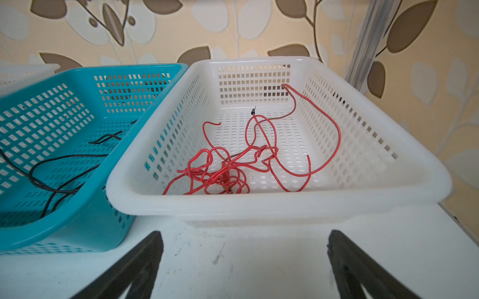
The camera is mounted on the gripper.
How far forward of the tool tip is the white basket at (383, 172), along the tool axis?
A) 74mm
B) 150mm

A

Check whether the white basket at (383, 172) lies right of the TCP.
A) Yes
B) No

A

